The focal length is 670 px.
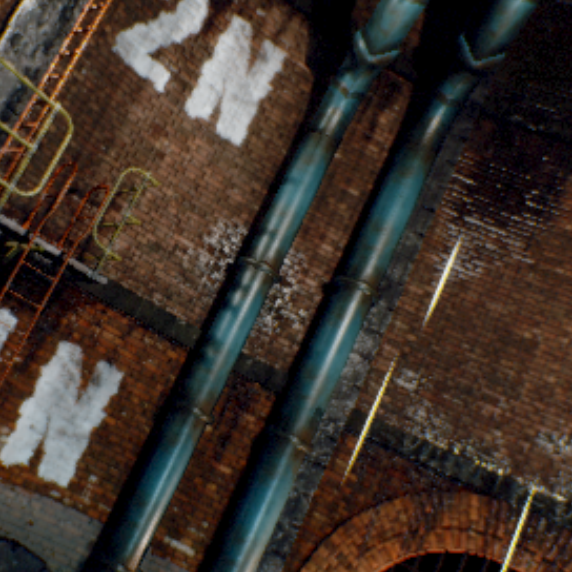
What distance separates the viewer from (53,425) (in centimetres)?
791

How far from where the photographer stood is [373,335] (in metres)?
9.28

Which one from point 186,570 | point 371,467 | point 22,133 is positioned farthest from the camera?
point 371,467

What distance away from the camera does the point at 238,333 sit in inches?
332

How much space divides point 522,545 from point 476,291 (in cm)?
323

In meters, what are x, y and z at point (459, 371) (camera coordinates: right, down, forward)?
(2.22, 1.13, 9.44)

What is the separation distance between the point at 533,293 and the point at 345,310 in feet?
8.75

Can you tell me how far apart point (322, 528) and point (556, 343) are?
3.87m

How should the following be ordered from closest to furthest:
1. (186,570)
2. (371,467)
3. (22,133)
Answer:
(22,133)
(186,570)
(371,467)

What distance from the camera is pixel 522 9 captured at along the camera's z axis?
8.25 m

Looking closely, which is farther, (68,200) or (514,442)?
(514,442)

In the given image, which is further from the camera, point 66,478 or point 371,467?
point 371,467

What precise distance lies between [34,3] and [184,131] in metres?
2.48

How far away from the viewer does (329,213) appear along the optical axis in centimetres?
967

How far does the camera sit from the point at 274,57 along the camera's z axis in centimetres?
954

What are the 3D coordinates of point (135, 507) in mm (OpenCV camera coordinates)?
(-1809, 2631, 7815)

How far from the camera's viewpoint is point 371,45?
843 centimetres

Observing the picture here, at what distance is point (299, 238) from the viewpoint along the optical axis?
9.49 metres

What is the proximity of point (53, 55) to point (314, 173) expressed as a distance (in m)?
3.62

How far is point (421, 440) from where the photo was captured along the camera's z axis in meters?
9.08

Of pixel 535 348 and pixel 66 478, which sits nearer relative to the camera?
pixel 66 478

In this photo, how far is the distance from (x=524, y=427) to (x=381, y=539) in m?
2.30

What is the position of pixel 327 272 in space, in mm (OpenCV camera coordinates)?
(503, -189, 9537)
